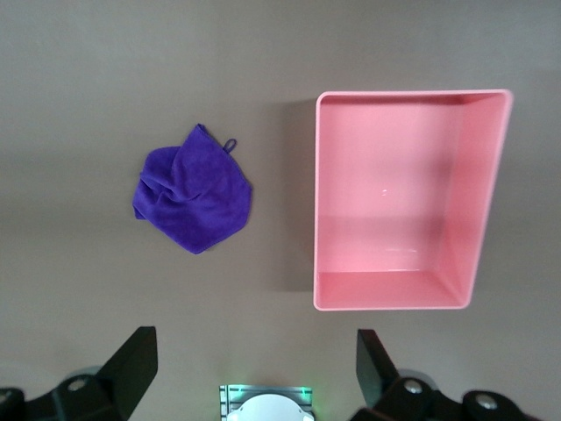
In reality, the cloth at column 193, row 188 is 17.5 cm wide.
